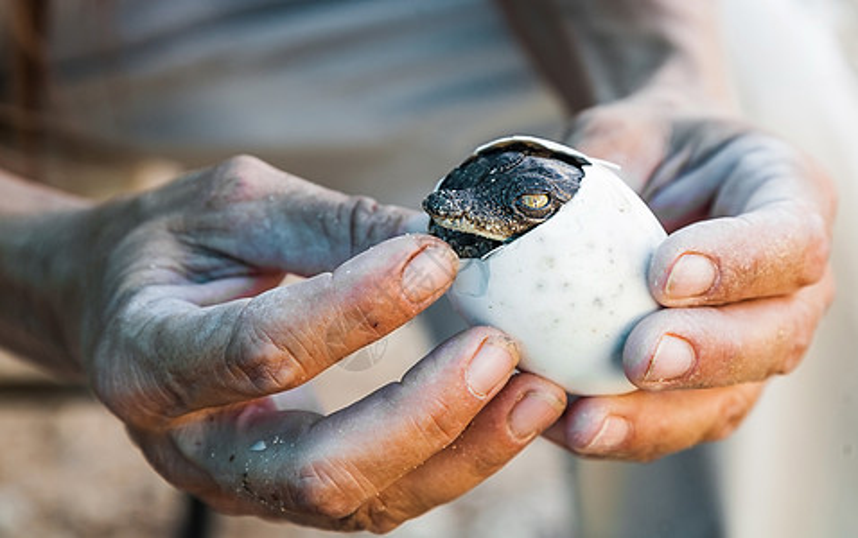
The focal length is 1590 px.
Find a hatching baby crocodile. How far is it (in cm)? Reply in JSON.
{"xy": [501, 196], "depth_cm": 35.5}
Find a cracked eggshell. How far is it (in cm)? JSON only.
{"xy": [569, 284], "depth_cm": 35.4}
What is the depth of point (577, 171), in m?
0.37
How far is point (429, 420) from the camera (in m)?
0.35
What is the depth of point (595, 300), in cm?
35.7
